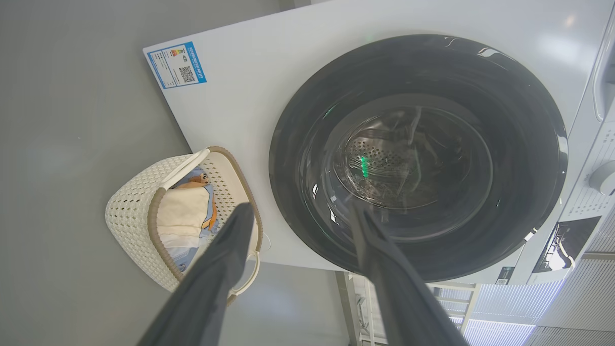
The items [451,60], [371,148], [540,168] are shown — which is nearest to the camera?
[451,60]

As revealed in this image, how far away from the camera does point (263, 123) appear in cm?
44.0

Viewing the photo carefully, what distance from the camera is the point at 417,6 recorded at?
0.296m

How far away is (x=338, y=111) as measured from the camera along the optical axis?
378mm

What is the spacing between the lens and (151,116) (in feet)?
1.513

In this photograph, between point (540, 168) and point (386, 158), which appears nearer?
point (540, 168)

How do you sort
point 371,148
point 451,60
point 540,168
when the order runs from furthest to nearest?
1. point 371,148
2. point 540,168
3. point 451,60

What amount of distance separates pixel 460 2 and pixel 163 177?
454 millimetres

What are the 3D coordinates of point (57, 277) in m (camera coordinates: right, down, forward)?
(-0.336, 0.142, 0.326)

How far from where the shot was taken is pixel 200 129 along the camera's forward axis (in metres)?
0.485

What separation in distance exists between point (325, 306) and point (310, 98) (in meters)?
1.501

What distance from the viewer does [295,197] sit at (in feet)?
1.566

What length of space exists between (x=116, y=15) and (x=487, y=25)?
0.552 metres

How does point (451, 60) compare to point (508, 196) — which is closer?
point (451, 60)

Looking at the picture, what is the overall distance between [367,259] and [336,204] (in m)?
0.433

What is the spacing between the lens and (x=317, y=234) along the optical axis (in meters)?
0.516

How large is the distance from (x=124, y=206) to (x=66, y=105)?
0.160 metres

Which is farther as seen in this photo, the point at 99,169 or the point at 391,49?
the point at 99,169

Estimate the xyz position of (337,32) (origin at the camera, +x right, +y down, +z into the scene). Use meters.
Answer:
(0.041, -0.189, 0.330)

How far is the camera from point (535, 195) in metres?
0.371

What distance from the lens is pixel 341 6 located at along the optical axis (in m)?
0.311

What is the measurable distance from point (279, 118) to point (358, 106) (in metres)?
0.136

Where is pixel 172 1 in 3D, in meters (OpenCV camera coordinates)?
(-0.281, -0.358, 0.497)
